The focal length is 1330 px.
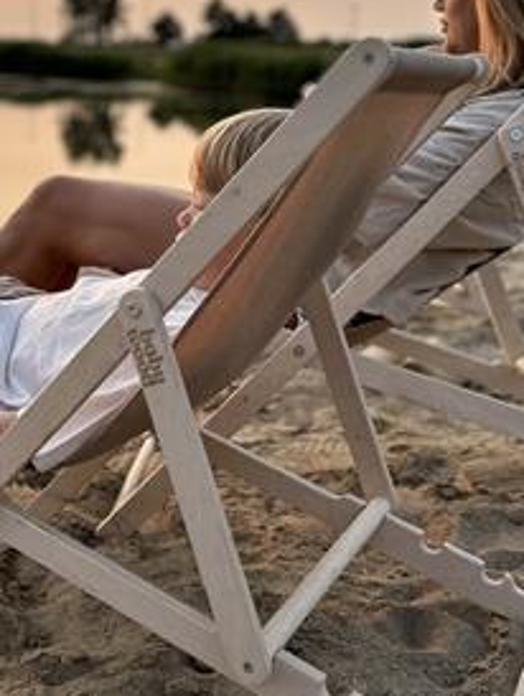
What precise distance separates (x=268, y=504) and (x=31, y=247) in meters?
0.91

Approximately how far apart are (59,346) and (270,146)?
0.81 m

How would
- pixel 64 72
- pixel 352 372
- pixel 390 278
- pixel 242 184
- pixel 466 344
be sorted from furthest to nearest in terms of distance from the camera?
pixel 64 72
pixel 466 344
pixel 390 278
pixel 352 372
pixel 242 184

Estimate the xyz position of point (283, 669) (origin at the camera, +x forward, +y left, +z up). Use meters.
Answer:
(2.14, -0.03, -0.50)

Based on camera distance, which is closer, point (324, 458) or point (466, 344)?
point (324, 458)

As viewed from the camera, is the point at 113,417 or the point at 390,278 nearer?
the point at 113,417

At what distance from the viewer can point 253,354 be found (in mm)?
2425

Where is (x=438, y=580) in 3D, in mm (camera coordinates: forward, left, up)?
(2773, -354, -466)

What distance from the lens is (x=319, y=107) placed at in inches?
73.9

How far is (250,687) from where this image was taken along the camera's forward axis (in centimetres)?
215

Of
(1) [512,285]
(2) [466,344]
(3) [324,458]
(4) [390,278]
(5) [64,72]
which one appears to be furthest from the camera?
(5) [64,72]

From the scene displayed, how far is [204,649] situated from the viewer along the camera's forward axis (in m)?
2.20

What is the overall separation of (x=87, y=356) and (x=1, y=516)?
0.40 m

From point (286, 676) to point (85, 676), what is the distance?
1.91ft

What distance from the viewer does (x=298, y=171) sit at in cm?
203

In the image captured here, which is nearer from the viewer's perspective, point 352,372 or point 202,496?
point 202,496

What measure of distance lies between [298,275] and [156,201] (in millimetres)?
1291

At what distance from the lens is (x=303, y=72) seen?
27007mm

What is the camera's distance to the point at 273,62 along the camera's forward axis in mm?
27902

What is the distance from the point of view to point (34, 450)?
7.35ft

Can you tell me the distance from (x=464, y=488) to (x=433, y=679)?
1114mm

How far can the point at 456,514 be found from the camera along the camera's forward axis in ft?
11.4

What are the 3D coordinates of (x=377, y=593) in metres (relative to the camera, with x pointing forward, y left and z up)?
(2.94, -0.24, -0.52)
